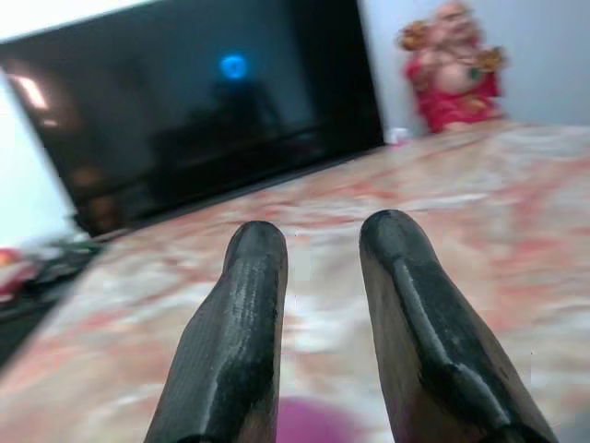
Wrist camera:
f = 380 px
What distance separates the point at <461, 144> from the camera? 855 millimetres
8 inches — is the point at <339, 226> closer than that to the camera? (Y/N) N
